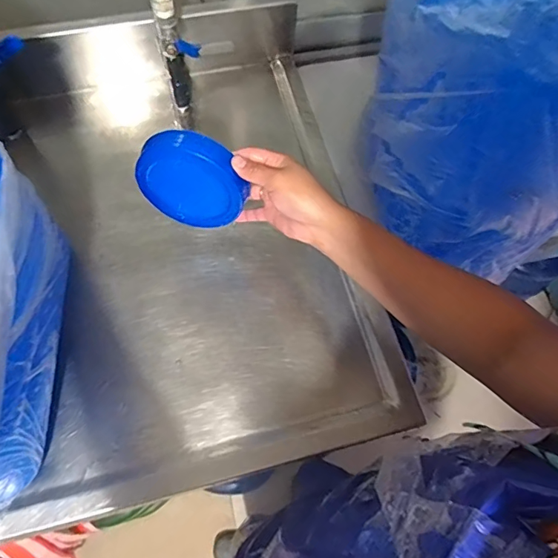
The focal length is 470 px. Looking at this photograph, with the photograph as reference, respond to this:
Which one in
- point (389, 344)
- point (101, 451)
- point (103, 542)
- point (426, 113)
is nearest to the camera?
point (426, 113)

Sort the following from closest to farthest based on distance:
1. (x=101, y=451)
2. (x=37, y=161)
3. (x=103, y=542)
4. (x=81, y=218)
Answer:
(x=101, y=451) < (x=81, y=218) < (x=37, y=161) < (x=103, y=542)

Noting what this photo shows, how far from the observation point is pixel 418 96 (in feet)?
1.52

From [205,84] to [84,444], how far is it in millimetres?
557

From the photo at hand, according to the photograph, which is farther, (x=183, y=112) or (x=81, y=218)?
(x=183, y=112)

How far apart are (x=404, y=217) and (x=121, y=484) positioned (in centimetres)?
42.7

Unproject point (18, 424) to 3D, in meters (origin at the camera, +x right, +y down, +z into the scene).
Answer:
(-0.238, 0.133, 0.430)

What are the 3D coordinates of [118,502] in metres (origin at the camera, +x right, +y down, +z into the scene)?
(-0.165, 0.230, 0.484)

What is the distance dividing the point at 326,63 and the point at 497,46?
543 millimetres

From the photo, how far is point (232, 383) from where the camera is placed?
21.55 inches

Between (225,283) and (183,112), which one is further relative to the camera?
(183,112)

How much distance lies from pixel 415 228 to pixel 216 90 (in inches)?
16.74

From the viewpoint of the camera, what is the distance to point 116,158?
2.237 feet

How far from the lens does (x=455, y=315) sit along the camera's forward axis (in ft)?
1.40

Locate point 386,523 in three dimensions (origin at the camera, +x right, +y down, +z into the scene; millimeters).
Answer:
(66, 151, 290)

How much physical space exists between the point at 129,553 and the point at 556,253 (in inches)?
44.60

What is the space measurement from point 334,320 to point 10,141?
520mm

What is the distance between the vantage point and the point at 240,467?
0.51m

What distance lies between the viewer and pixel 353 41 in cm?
82.4

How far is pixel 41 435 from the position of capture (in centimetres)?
48.2

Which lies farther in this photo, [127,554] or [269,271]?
[127,554]

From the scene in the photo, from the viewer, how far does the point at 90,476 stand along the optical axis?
1.636 ft

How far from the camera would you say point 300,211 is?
446mm
